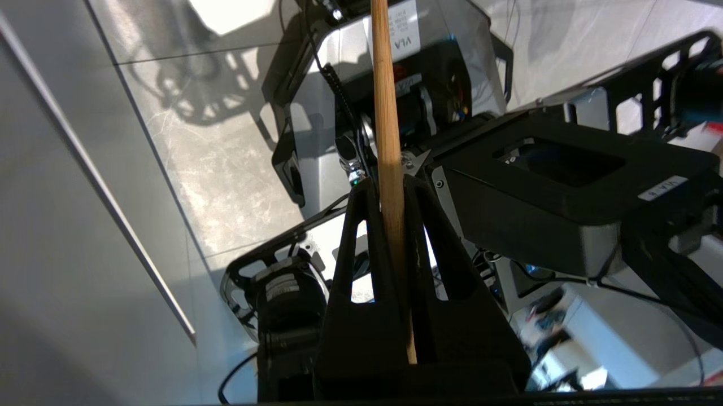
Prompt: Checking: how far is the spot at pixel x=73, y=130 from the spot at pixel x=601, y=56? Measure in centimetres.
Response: 153.7 centimetres

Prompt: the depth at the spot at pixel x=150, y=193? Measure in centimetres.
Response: 68.9 centimetres

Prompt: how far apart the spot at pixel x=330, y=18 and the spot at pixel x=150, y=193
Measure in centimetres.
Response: 46.1 centimetres

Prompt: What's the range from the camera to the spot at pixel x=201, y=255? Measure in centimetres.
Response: 112.0 centimetres

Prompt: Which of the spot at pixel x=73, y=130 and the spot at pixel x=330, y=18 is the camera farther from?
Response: the spot at pixel x=330, y=18

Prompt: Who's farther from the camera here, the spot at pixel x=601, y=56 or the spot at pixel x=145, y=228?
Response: the spot at pixel x=601, y=56

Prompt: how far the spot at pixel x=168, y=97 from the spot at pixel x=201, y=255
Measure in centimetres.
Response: 50.1 centimetres

